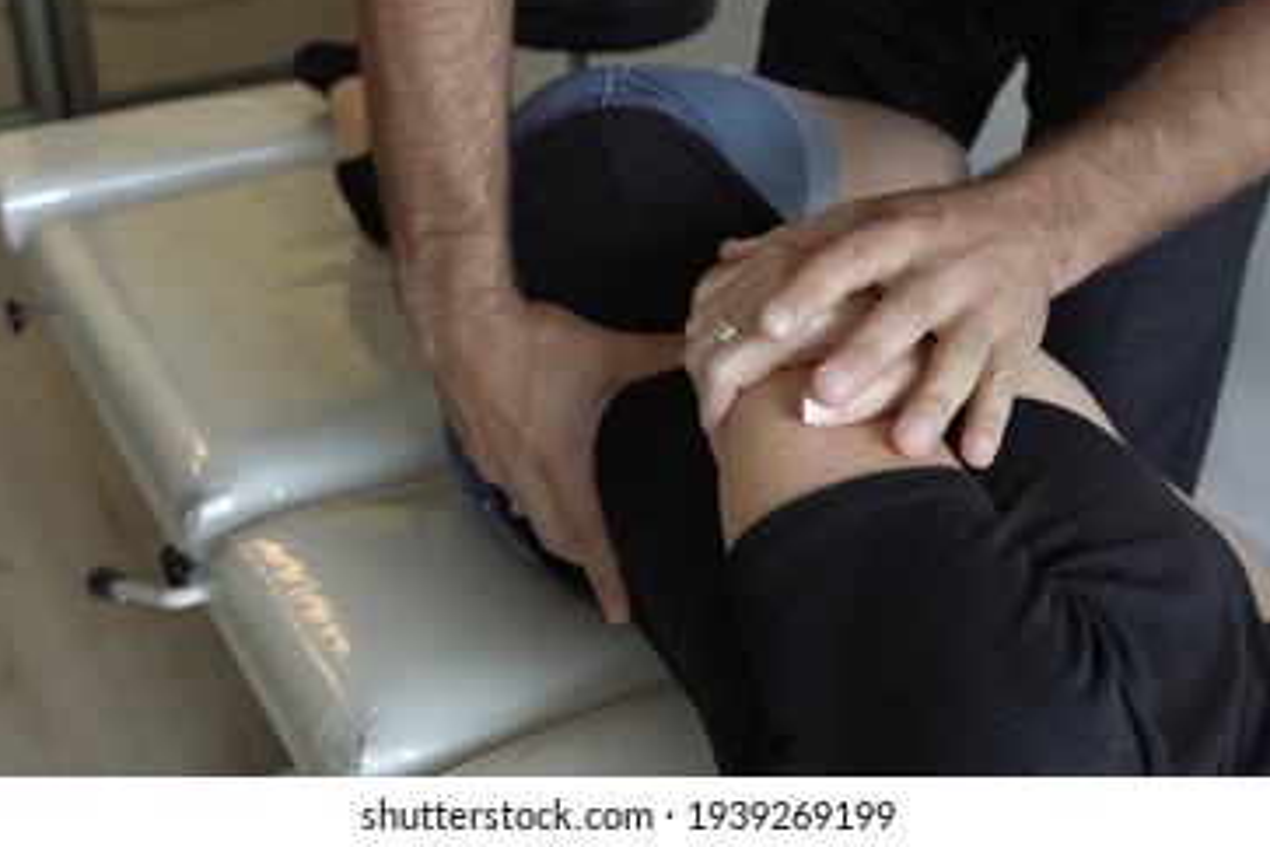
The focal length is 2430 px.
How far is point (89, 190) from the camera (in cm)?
304.4
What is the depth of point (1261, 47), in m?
2.086
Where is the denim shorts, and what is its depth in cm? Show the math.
Location: (732, 131)
Endpoints: (488, 516), (746, 75)
Apparent span = √((746 − 488)² + (516 − 75)²) = 511 px
True span ≈ 48.4 cm
Distance = focal length × true span ÷ apparent span = 2430 × 48.4 ÷ 511 = 230.2 cm
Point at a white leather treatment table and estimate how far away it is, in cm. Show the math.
Location: (306, 449)
Endpoints: (75, 127), (537, 771)
Apparent span = √((537 − 75)² + (771 − 127)²) = 793 px
True span ≈ 82.0 cm
Distance = focal length × true span ÷ apparent span = 2430 × 82.0 ÷ 793 = 251.3 cm
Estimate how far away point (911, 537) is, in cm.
173.4
